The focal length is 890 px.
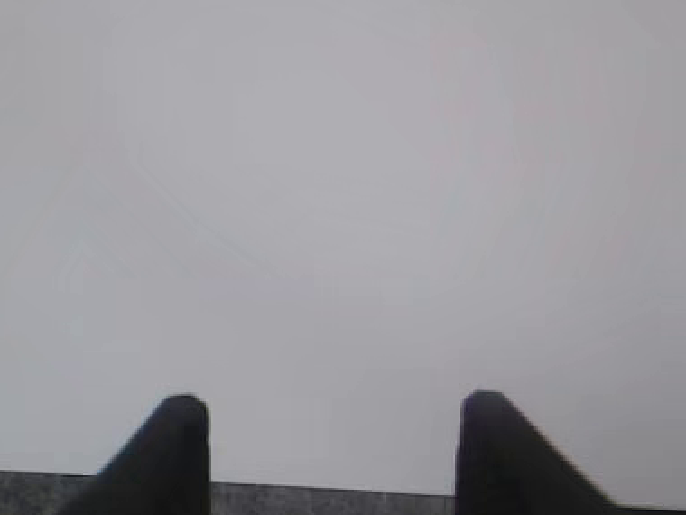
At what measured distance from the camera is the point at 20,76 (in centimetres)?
36.3

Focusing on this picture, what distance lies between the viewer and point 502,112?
0.329 meters

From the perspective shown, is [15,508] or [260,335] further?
[15,508]

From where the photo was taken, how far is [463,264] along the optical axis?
330 mm

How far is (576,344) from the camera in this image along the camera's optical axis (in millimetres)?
322

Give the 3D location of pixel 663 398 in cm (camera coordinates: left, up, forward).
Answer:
(-11.1, -4.9, 31.7)

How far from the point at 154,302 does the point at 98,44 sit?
0.355 feet

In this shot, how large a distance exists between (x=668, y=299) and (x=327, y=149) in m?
0.134

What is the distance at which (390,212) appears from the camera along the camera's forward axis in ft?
1.099

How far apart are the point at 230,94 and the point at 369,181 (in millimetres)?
66

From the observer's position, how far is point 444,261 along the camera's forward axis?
0.331 m

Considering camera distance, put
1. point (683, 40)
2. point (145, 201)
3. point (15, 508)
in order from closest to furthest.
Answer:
point (683, 40), point (145, 201), point (15, 508)

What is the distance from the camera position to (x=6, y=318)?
1.184ft

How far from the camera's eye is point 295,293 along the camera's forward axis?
34.0 centimetres

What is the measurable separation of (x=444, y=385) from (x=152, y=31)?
181 mm

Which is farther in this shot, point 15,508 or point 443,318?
point 15,508

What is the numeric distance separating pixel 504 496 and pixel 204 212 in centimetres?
26.4

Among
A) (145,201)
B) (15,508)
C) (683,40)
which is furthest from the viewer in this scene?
(15,508)

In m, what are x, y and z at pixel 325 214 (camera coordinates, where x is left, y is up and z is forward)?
(0.007, 0.017, 0.339)

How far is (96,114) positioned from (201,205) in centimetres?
5.9

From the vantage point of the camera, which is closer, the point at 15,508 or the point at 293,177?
the point at 293,177

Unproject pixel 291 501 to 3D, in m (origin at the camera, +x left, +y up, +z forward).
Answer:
(0.066, -0.308, 1.138)

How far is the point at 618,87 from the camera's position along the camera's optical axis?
32.2 cm
